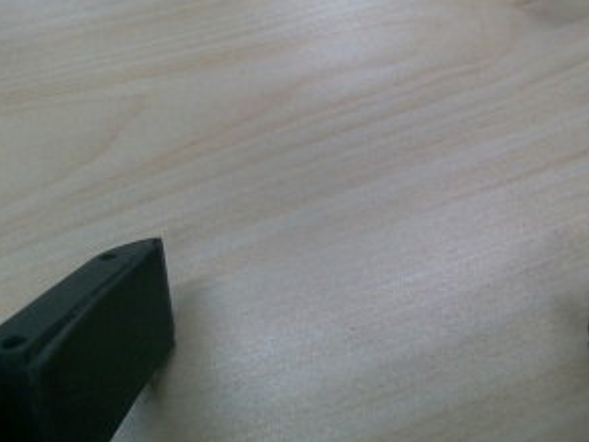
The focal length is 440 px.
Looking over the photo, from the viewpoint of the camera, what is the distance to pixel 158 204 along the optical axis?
121 millimetres

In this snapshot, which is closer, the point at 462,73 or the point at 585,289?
the point at 585,289

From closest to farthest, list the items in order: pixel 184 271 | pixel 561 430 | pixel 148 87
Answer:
pixel 561 430
pixel 184 271
pixel 148 87

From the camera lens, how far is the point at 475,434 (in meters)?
0.090

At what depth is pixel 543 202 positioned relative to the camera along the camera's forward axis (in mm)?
110

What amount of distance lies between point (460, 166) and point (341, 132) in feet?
0.115

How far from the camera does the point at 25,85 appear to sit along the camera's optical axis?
0.142m

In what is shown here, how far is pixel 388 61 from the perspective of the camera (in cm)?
13.6

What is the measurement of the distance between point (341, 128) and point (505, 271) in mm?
60

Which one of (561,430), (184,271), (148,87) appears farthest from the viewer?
(148,87)

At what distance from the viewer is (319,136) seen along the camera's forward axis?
0.413 ft

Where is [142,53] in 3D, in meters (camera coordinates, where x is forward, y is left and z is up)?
(0.144, 0.048, 0.053)

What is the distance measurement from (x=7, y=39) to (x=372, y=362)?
6.05 inches

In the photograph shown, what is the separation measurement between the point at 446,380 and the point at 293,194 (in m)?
0.060

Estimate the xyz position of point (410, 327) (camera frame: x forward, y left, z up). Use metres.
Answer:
(0.100, -0.027, -0.025)

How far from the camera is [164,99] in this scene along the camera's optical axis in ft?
0.441

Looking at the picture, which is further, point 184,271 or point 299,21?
point 299,21

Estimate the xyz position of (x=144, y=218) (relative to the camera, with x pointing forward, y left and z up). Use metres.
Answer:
(0.119, 0.039, 0.000)

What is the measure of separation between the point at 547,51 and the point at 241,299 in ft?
0.403

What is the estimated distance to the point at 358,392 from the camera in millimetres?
95

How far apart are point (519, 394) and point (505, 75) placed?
94mm

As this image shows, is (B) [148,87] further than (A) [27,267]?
Yes

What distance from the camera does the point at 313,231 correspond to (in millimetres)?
113
